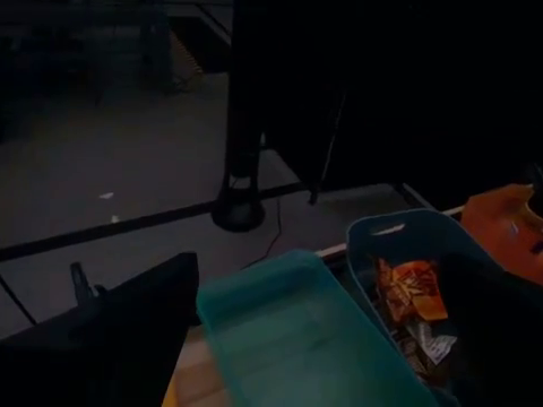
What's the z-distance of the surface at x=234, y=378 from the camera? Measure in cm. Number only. 32.2
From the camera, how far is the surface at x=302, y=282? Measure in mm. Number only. 371
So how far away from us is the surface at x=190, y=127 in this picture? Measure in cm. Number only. 230.6
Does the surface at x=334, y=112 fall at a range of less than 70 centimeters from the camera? no
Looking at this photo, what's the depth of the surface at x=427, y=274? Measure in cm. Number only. 39.0
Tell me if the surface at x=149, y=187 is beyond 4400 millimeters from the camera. no
